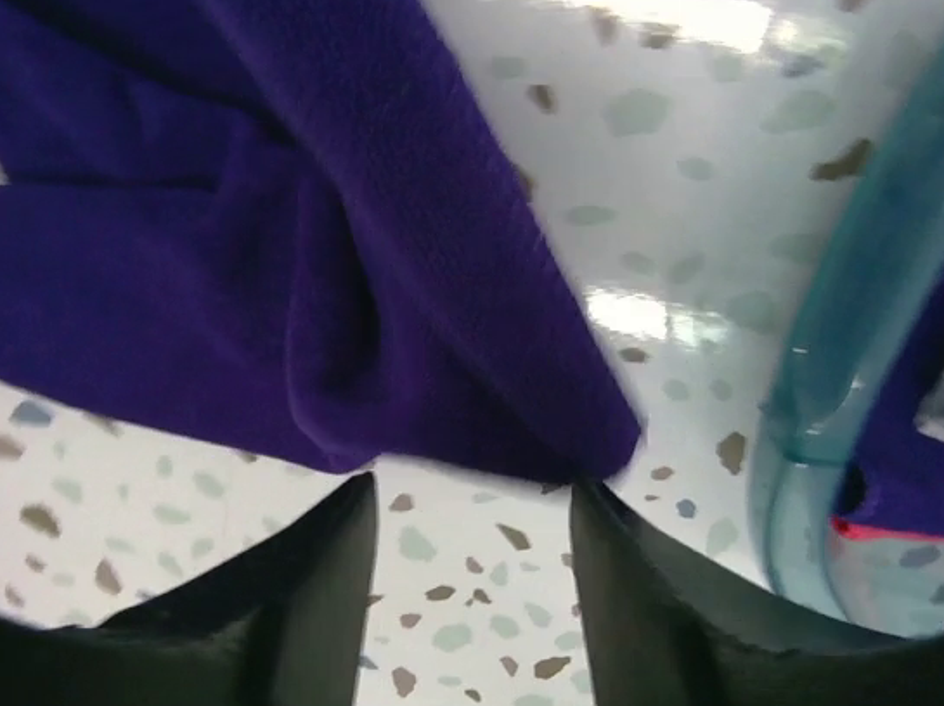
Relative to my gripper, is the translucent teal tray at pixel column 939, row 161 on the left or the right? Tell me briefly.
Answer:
My answer: right.
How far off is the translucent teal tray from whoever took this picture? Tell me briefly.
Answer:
It's roughly 14.3 centimeters from the lens.
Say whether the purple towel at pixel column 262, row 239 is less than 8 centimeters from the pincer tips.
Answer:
No
